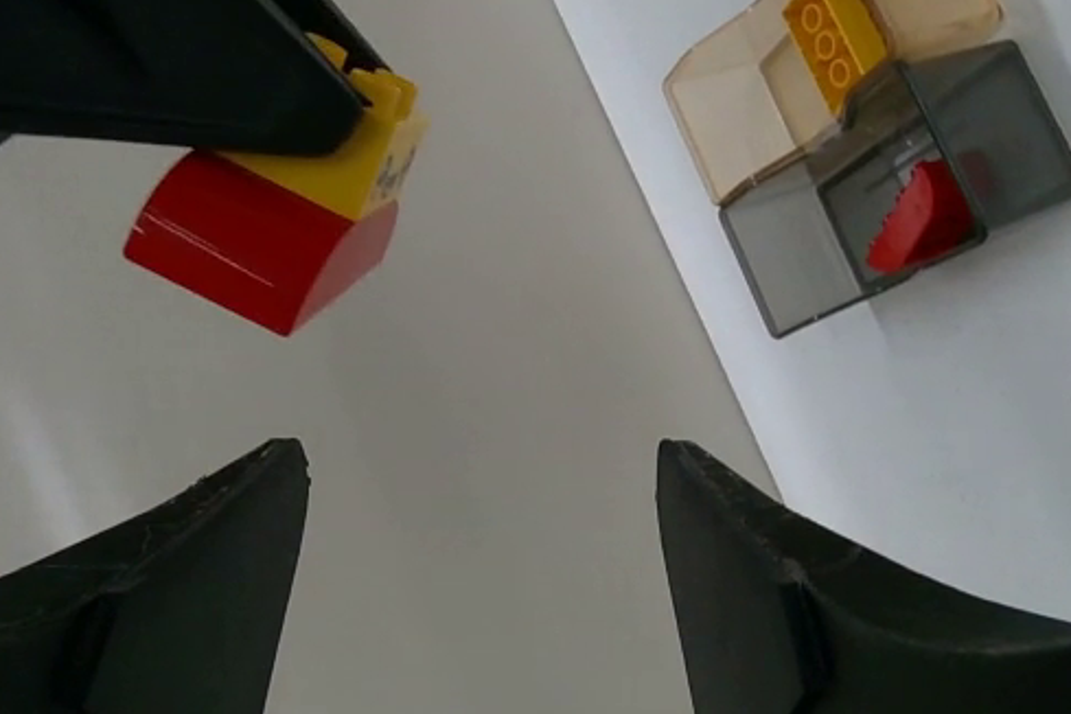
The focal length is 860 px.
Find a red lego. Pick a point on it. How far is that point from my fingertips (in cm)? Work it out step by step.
Where the fingertips would meet: at (474, 460), depth ≈ 14.9 cm
Red lego: at (222, 233), depth ≈ 14.3 cm
Ahead = object depth − fingertip depth = 14.3 − 14.9 = -0.6 cm
Right of the fingertips ≈ -4.2 cm
Down from the fingertips ≈ -3.9 cm
Straight-line distance = √(ahead² + right² + down²) = √((-0.6)² + (-4.2)² + (-3.9)²) = 5.8 cm
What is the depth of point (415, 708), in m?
0.554
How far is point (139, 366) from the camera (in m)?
0.574
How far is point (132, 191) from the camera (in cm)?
60.5
